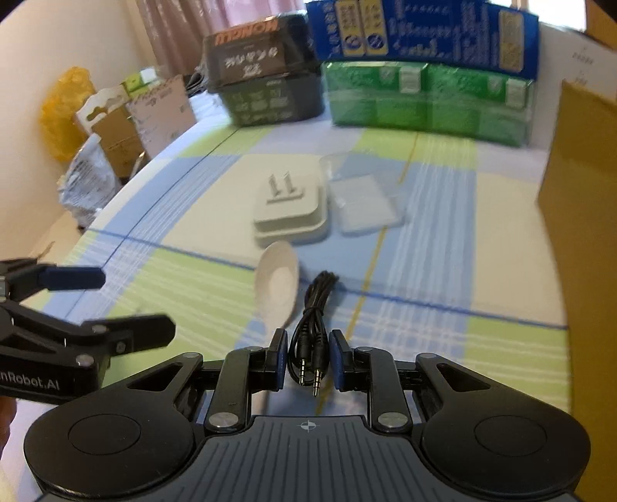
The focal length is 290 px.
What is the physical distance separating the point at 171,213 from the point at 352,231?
207mm

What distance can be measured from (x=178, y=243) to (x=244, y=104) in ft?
0.82

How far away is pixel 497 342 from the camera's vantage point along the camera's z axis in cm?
14.4

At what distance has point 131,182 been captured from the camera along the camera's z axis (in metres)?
0.39

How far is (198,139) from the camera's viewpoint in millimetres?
433

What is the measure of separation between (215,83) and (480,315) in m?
0.43

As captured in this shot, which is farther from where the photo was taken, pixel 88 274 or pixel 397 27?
pixel 397 27

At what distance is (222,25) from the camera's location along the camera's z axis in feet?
3.23

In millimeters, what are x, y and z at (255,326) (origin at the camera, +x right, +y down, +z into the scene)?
(-35, 40, 187)

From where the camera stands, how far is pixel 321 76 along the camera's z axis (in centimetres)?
33.7

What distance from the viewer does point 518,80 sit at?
20.2 cm

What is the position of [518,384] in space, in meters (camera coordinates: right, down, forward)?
(0.122, 0.067, 0.124)

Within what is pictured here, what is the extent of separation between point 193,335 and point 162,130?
42.27 inches

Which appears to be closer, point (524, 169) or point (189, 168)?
point (524, 169)

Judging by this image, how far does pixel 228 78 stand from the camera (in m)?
0.33

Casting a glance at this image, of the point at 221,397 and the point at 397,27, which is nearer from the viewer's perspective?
the point at 221,397

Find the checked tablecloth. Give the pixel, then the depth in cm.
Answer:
(193, 294), 21.6 cm

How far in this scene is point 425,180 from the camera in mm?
250
